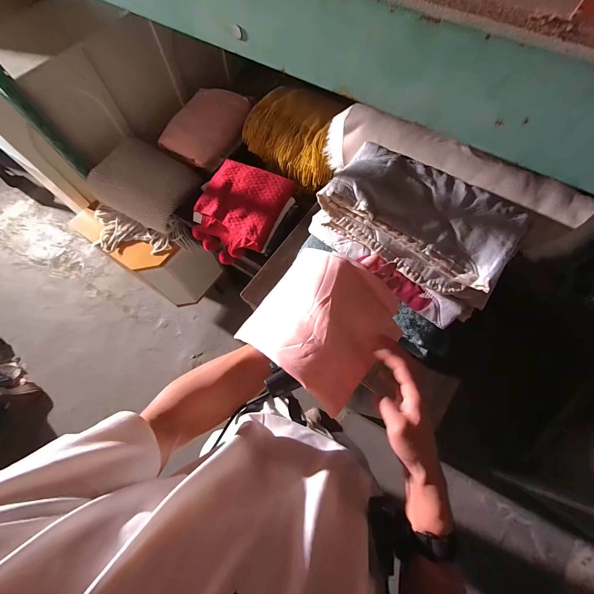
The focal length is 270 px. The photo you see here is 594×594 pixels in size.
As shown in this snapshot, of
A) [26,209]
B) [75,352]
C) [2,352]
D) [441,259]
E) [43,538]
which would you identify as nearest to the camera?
[43,538]

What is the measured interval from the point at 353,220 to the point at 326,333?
26.4 centimetres

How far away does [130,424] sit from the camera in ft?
0.873

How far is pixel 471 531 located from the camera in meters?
1.426

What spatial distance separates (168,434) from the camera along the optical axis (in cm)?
32.3

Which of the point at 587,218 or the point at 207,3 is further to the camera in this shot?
the point at 587,218

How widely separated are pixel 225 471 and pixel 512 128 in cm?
36.3

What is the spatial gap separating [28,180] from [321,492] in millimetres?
2685

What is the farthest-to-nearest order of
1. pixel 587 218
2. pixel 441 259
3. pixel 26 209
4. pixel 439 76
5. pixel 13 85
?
pixel 26 209, pixel 13 85, pixel 587 218, pixel 441 259, pixel 439 76

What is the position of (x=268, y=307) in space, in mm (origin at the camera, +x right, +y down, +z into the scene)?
(-47, 17, 438)

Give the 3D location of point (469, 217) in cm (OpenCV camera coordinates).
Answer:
(32.9, -15.2, 50.7)

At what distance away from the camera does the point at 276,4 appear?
20.2 cm

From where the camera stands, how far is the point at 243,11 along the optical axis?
0.218 m

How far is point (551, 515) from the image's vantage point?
140.2 cm

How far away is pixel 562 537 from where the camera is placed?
136.8 cm

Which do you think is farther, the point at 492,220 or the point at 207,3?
the point at 492,220

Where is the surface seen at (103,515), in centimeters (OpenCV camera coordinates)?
(-12.3, 13.9, 16.9)

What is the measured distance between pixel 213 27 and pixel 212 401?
407 mm

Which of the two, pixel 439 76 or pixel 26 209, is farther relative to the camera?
pixel 26 209

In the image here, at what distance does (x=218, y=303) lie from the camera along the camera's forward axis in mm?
1684

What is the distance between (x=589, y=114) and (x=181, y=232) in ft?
3.679

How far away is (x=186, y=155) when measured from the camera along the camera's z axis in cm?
106.2

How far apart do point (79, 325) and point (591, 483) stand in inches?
107.62
